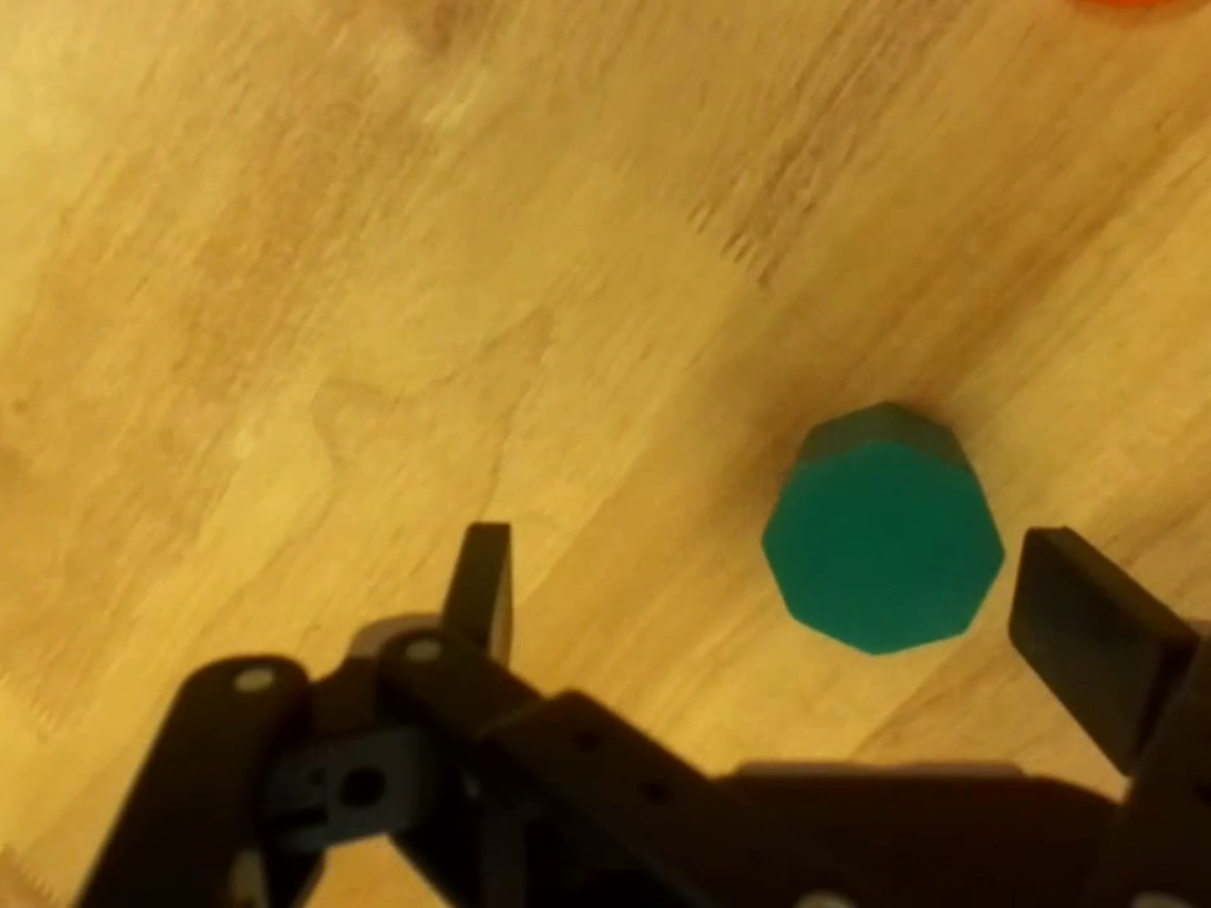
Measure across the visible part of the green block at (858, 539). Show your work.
Real span ≈ 3.7 cm
Edges: (772, 571), (984, 495)
Span in the image = sqrt((984 - 772)^2 + (571 - 495)^2) = 225 px
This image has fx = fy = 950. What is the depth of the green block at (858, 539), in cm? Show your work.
Depth = focal length * real span / span in the image = 950 * 3.7 / 225 = 15.6 cm
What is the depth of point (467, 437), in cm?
22.1
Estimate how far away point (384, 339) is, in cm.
22.2
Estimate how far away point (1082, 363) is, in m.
0.182
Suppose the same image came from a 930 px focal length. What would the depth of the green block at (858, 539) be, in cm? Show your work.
Depth = focal length * real span / span in the image = 930 * 3.7 / 225 = 15.3 cm
